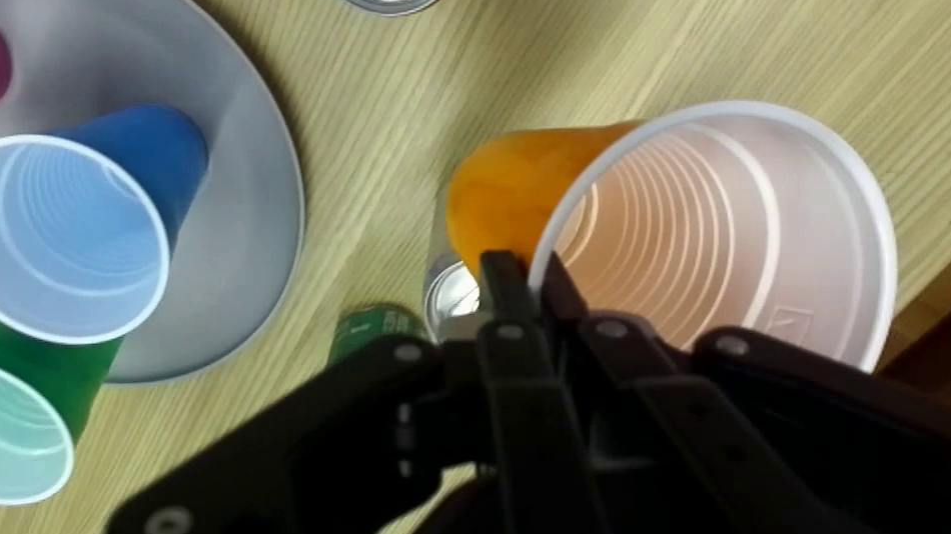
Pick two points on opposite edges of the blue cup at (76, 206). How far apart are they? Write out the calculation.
Real size ≈ 8.7 cm
Edge pixels: (58, 131), (108, 339)
Size in the image = sqrt((108 - 58)^2 + (339 - 131)^2) = 214 px
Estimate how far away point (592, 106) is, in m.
0.37
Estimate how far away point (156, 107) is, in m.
0.39
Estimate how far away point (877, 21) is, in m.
0.34
